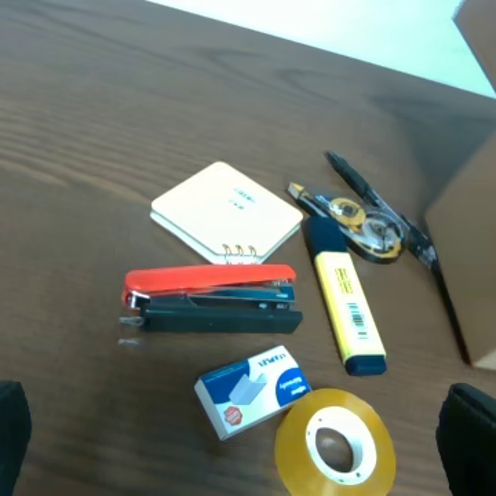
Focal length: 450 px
**Question:** To look directly at the tape roll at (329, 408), should a person sharing the camera's viewpoint turn left or right?
**Answer:** right

**Question:** For the tape roll to be kept by the crop, which half of the frame should be trimmed off, right or left?
**Answer:** left

